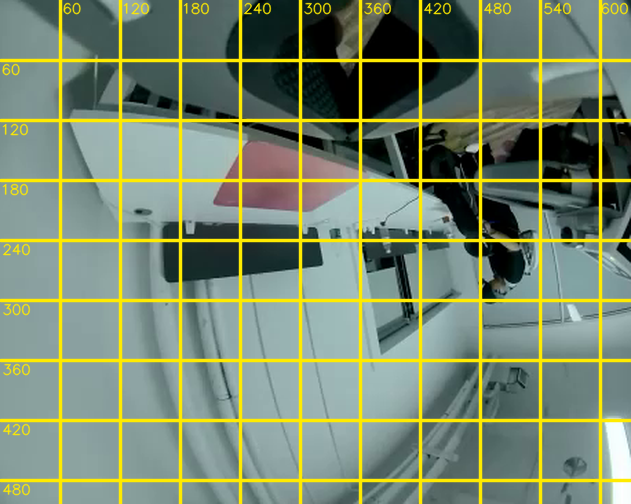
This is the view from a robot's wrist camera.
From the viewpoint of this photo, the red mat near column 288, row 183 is 0.67 m away.
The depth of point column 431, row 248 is 2.22 m.
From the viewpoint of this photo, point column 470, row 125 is 1.38 m away.
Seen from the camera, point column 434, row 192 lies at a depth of 1.15 m.
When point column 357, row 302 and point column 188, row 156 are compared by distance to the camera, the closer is point column 188, row 156.
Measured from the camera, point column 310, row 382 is 1.14 m away.
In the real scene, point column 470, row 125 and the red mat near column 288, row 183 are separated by 1.87 m, point to point.
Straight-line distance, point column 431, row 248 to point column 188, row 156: 2.46 m.
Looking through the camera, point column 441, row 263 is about 2.74 m away.
